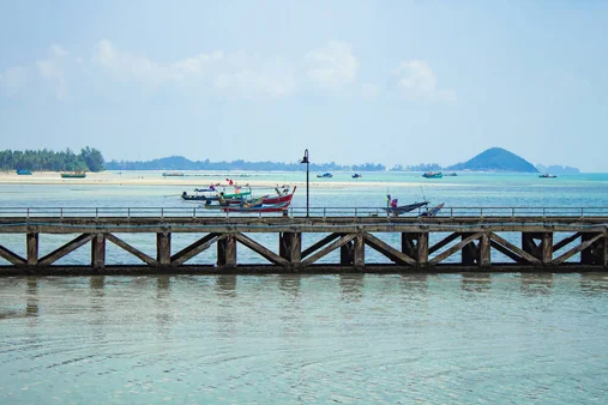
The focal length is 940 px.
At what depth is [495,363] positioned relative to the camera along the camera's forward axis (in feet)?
104

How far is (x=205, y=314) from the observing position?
3934cm

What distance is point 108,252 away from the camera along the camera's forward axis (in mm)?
73688

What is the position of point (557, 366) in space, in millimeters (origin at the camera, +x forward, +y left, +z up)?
(31783, -8526, -5517)

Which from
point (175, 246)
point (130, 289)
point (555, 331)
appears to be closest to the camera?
point (555, 331)

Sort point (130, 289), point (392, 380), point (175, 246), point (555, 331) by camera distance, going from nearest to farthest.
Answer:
1. point (392, 380)
2. point (555, 331)
3. point (130, 289)
4. point (175, 246)

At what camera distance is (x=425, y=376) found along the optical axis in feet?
98.2

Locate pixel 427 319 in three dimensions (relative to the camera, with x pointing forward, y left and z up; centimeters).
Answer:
(3948, -518, -490)

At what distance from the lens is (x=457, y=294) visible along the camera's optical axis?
1824 inches

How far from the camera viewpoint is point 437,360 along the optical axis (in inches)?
1263

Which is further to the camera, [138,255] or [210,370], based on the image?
[138,255]

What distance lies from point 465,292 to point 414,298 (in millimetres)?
3549

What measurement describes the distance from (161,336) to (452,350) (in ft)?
35.1

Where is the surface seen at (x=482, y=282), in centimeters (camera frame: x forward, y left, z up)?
(5030, -953, -426)

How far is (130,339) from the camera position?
34211 mm

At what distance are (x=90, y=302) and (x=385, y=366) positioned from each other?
16.1 meters

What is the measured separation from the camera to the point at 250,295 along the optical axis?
146 ft

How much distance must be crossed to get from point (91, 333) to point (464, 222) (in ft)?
82.8

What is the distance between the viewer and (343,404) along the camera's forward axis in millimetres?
26922

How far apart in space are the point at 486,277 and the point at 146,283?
1850 cm

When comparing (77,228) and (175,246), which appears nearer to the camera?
(77,228)

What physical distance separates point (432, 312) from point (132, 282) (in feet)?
52.6

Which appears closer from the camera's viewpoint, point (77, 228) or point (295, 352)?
point (295, 352)
